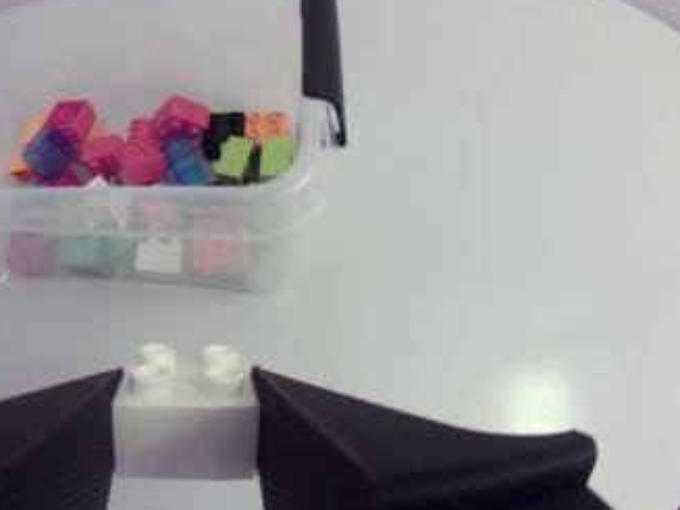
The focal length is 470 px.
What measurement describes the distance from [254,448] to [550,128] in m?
0.38

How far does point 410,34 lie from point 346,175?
0.17 metres

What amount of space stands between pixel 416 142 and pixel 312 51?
0.21 m

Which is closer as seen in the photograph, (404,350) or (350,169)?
(404,350)

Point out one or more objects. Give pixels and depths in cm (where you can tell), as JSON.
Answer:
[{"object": "white brick", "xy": [184, 425], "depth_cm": 9.1}, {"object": "container", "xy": [277, 248]}, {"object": "black handle", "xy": [321, 11], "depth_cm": 16.9}]

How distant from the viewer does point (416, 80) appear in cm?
38.6

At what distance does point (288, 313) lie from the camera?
311 millimetres

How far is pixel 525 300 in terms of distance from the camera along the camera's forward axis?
32.0 centimetres

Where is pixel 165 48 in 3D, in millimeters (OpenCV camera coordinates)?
(-111, -142, 285)

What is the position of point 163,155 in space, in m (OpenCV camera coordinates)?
(-0.121, -0.071, 0.309)

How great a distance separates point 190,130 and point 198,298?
12.3 cm

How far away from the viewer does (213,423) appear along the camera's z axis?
0.09 m

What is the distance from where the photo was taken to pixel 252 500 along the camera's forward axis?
266 millimetres

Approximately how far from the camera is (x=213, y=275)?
286 mm

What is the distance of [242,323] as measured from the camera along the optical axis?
30.7cm

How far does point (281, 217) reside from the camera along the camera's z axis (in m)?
0.15

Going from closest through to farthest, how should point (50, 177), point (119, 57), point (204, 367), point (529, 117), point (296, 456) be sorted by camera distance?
point (296, 456) → point (204, 367) → point (119, 57) → point (50, 177) → point (529, 117)

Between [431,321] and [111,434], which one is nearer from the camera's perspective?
[111,434]
